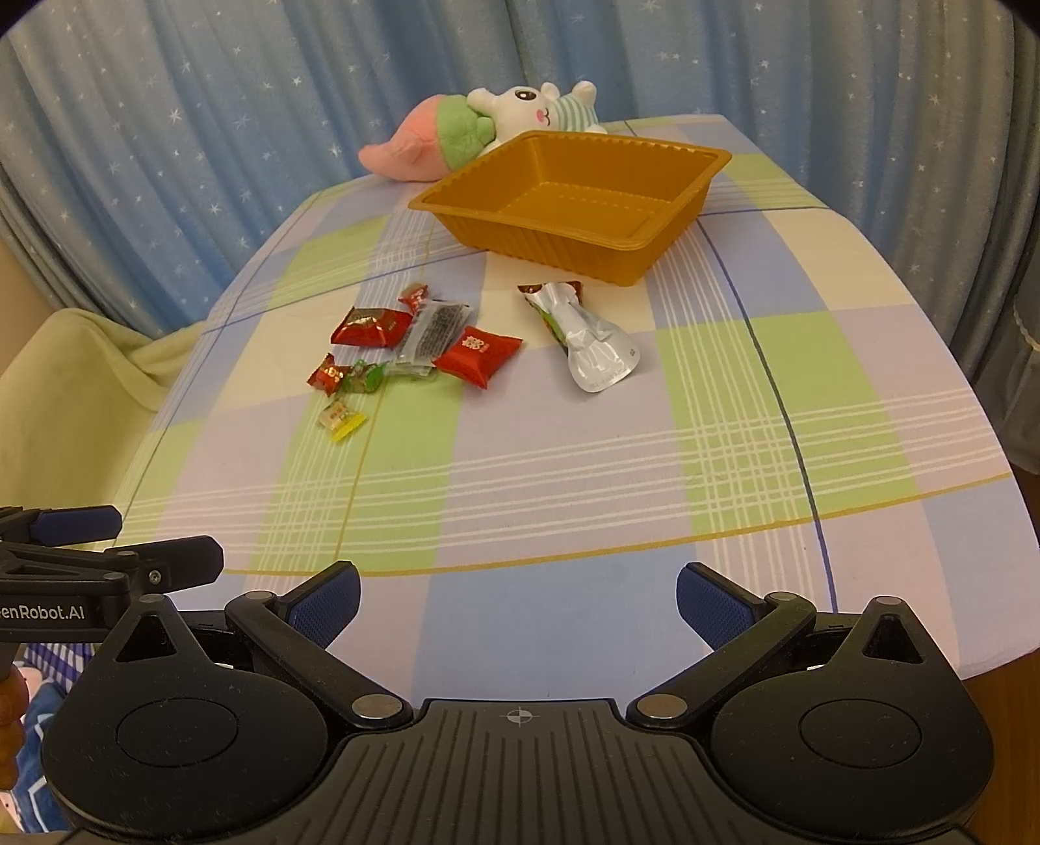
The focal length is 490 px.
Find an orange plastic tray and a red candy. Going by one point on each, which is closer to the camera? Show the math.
Orange plastic tray: at (597, 207), depth ≈ 48.8 cm
Red candy: at (478, 353), depth ≈ 34.6 cm
Depths: 34.6 < 48.8
Answer: red candy
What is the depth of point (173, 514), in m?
0.368
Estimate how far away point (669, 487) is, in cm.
27.2
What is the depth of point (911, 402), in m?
0.254
